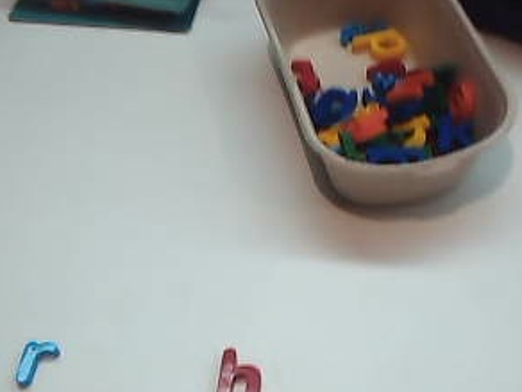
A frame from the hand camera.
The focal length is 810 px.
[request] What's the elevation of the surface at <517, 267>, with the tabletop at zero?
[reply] Relative to the tabletop, the height of the surface at <517, 267> is 0.000 m.
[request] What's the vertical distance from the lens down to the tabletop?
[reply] The camera is 0.348 m above the tabletop.
